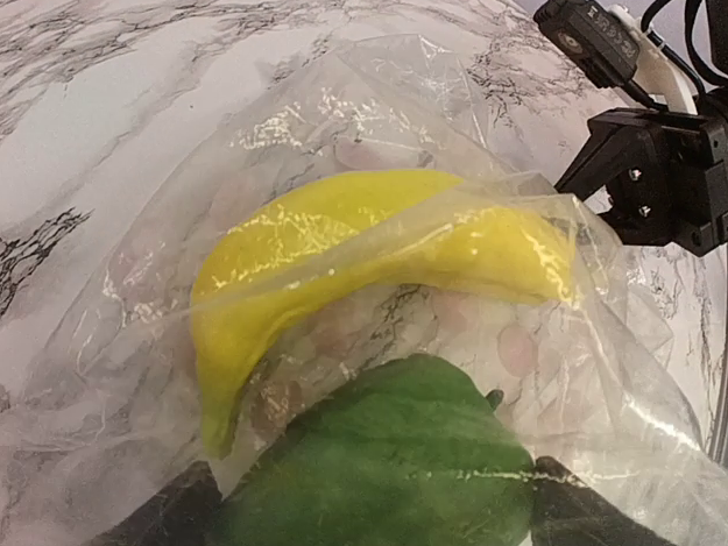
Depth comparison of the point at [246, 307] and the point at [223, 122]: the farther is the point at [223, 122].
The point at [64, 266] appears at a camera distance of 127 mm.
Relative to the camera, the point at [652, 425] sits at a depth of 182 mm.
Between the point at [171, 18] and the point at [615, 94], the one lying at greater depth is the point at [615, 94].
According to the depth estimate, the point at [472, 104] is 257 mm from the camera.
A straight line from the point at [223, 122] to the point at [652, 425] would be 298 mm long.
